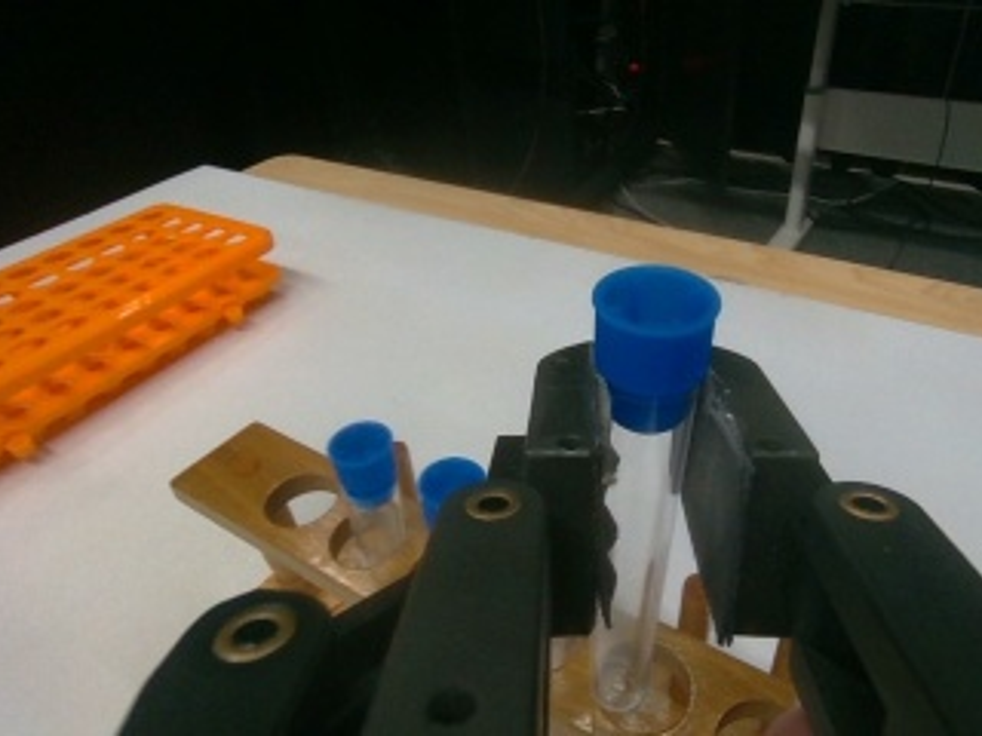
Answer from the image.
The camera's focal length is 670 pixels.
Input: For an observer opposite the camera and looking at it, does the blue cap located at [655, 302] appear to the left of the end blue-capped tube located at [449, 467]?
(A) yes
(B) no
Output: A
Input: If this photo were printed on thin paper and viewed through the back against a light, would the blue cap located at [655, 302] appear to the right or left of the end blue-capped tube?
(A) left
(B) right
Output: A
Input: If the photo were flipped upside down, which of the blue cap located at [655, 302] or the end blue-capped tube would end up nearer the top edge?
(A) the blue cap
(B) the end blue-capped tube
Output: B
